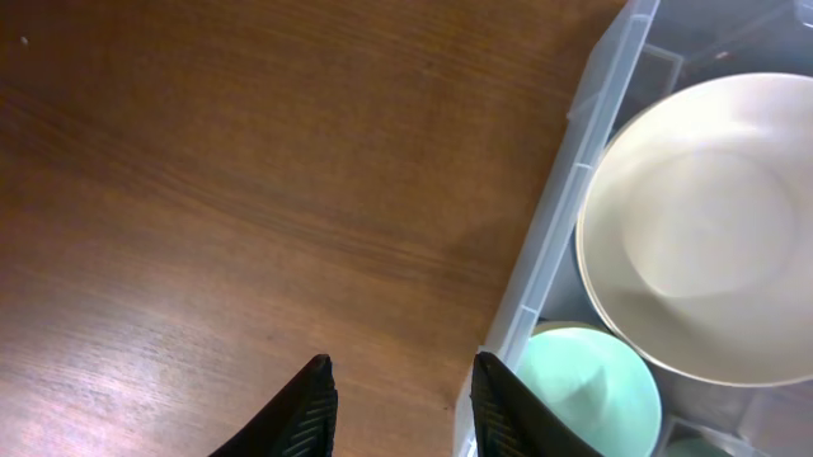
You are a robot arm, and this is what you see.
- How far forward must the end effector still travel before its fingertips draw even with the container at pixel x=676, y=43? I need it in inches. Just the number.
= 11
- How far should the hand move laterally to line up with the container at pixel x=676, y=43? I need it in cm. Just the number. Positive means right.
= +21
